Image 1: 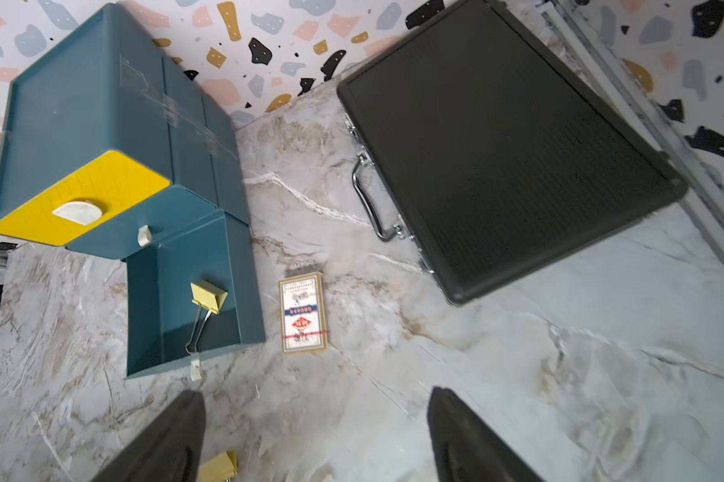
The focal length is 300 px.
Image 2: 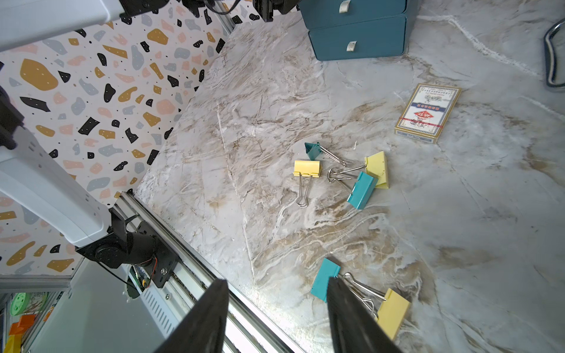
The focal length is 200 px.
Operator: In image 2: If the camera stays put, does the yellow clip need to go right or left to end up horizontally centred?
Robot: Left.
